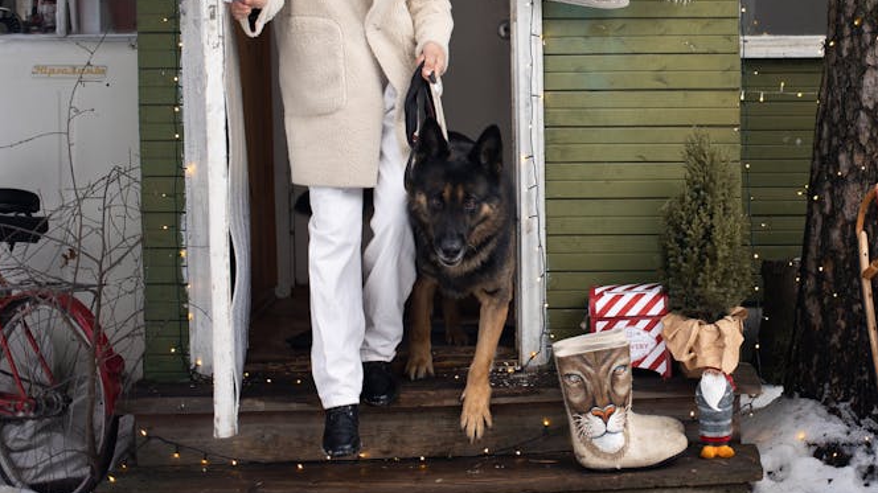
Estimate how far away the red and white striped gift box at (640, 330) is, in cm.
446.5
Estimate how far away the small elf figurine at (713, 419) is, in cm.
423.4
